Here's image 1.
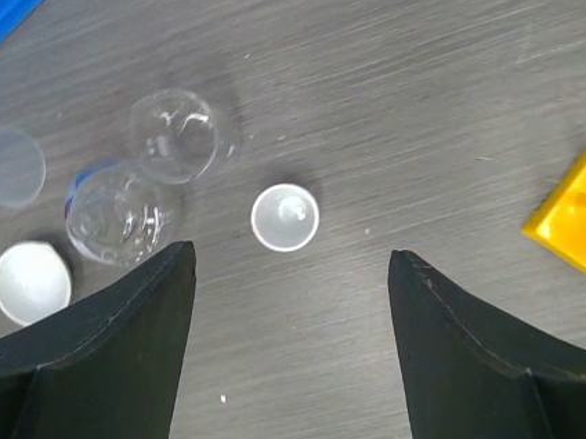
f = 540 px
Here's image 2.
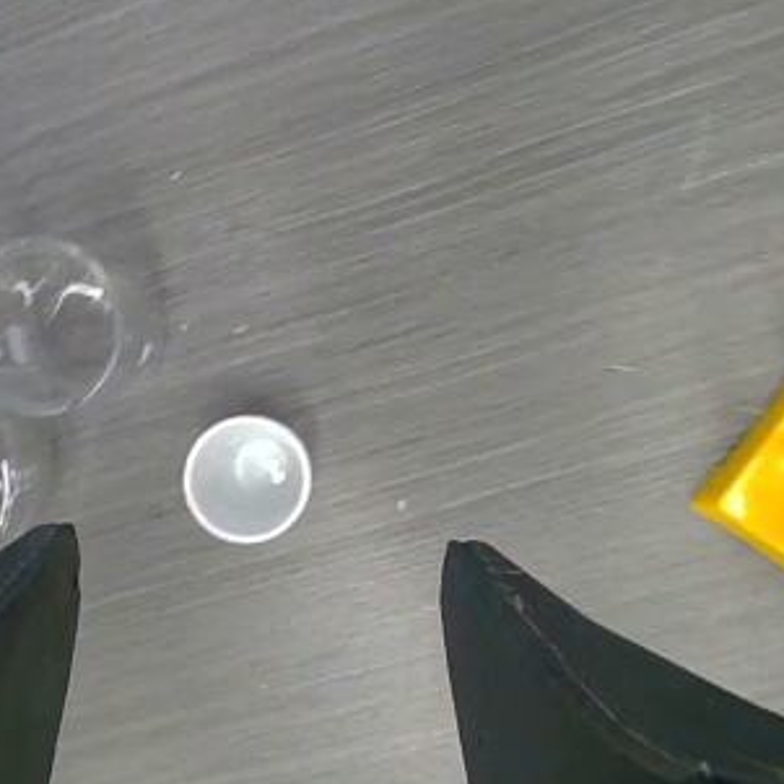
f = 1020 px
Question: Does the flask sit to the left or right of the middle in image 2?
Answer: Left.

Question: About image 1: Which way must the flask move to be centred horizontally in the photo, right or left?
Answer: Right.

